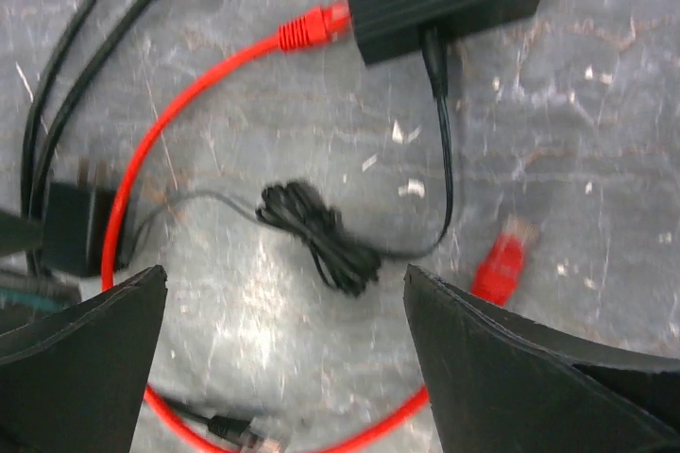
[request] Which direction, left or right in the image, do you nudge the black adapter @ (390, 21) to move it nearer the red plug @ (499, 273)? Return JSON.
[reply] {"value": "right"}
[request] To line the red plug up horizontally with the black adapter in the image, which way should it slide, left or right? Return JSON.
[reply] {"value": "left"}
